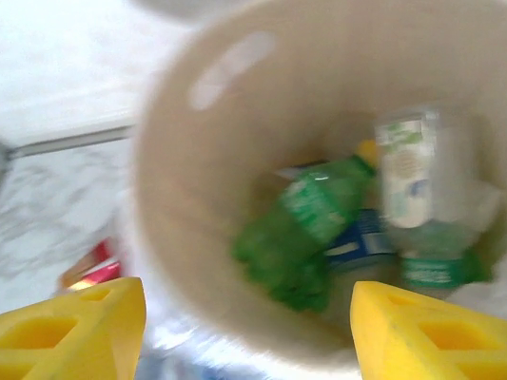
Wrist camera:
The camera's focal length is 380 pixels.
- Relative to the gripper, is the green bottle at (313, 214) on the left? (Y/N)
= N.
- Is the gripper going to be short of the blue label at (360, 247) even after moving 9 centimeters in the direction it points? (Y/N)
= Y.
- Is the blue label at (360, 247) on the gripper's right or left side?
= right
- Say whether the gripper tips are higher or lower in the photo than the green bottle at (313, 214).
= Lower.
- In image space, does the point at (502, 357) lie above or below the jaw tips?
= Below.
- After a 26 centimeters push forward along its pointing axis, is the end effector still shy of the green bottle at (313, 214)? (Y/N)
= N.
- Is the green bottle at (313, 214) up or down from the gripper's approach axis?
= Down.
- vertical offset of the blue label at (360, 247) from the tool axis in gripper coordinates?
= 14.4 centimeters down.
